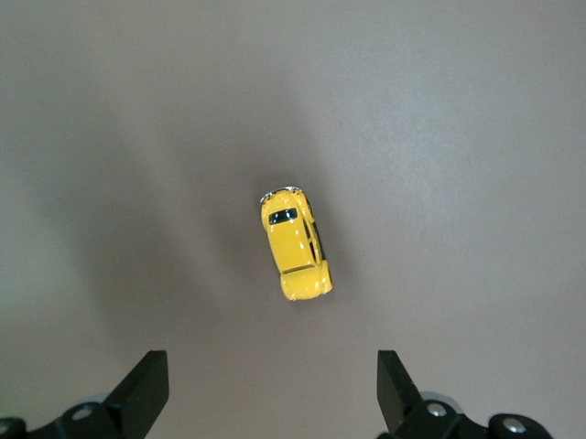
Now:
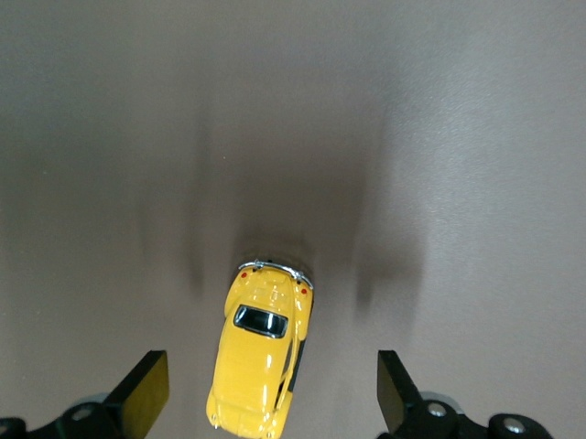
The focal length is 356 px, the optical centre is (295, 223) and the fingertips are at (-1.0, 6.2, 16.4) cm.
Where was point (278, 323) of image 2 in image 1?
[292, 212]
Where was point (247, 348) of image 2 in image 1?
[283, 232]
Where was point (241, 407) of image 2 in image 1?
[297, 267]
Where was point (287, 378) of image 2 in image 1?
[314, 242]
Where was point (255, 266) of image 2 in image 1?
[267, 196]
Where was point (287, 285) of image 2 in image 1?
[288, 195]
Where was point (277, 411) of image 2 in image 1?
[320, 266]
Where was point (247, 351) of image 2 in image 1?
[284, 233]
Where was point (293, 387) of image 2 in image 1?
[324, 255]
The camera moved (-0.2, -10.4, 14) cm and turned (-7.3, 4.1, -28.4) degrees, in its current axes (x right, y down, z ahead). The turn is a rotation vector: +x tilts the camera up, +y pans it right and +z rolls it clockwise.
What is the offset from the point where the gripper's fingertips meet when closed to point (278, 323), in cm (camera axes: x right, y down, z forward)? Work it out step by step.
Match in image 1: (292, 212)
Lens distortion: small
Without the rotation = (292, 212) rotated by (7.3, -4.1, 28.4) degrees = (284, 162)
Shift in y = 162 - 323 = -161 px
Pixels from centre = 162 - 223 = -61 px
Depth = (focal length × move down - pixels from centre × move ahead) / shift = (356 × (-10.4) - (-61) × 14) / (-161) = (-3702.4 - (-854)) / (-161) = -2848.4 / (-161) = 17.7 cm
Right of the camera = (x - centre x) × depth / focal length = (278 - 295) × 17.7 / 356 = -0.8 cm
Down from the camera = (y - centre y) × depth / focal length = (323 - 223) × 17.7 / 356 = 5.0 cm
Offset = (right, down, depth) - fingertips = (-0.8, 5.0, 17.7) - (-1.0, 6.2, 16.4) = (0.2, -1.2, 1.3) cm
If I closed now, would that point be between the fingertips? maybe
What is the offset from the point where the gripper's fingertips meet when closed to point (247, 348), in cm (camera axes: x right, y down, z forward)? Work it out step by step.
Match in image 1: (283, 232)
Lens distortion: small
Without the rotation = (283, 232) rotated by (7.3, -4.1, 28.4) degrees = (266, 175)
Shift in y = 175 - 348 = -173 px
Pixels from centre = 175 - 223 = -48 px
Depth = (focal length × move down - pixels from centre × move ahead) / shift = (356 × (-10.4) - (-48) × 14) / (-173) = (-3702.4 - (-672)) / (-173) = -3030.4 / (-173) = 17.5 cm
Right of the camera = (x - centre x) × depth / focal length = (247 - 295) × 17.5 / 356 = -2.4 cm
Down from the camera = (y - centre y) × depth / focal length = (348 - 223) × 17.5 / 356 = 6.1 cm
Offset = (right, down, depth) - fingertips = (-2.4, 6.1, 17.5) - (-1.0, 6.2, 16.4) = (-1.4, -0.1, 1.1) cm
If I closed now, would that point be between the fingertips? maybe
